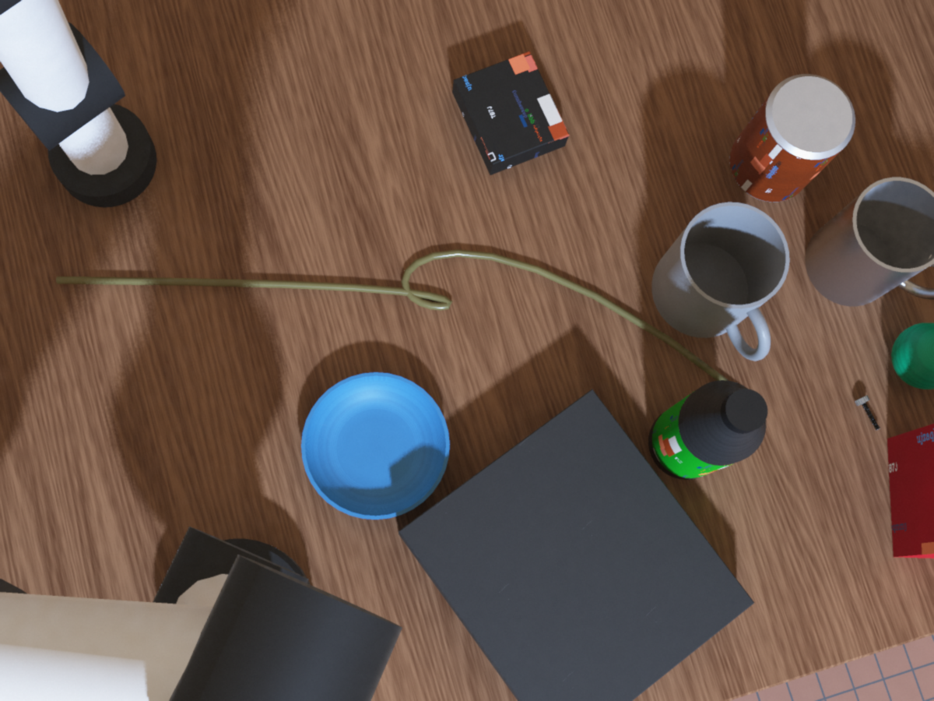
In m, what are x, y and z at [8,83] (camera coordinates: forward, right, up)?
(0.811, -0.324, 0.188)

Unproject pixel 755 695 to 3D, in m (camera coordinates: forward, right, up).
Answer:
(1.655, 0.416, -0.498)

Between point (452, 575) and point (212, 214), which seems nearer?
point (452, 575)

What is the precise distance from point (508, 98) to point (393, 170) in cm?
11.8

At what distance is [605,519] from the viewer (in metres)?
0.910

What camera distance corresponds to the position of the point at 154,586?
0.921 m

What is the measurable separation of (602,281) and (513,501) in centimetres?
21.7

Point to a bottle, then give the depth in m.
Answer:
(708,430), 0.832 m

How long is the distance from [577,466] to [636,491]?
51 mm

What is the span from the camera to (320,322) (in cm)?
97.5

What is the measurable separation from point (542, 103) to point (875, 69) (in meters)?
0.319

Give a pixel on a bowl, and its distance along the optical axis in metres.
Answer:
(375, 445), 0.952 metres

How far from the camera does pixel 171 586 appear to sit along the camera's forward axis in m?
0.771

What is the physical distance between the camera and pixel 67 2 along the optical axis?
102.2 cm

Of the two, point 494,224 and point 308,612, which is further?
point 494,224

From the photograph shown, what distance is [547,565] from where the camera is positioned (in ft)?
2.950

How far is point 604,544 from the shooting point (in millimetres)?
905

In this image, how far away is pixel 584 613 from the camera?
89.3 centimetres

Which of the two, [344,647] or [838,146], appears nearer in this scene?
[344,647]
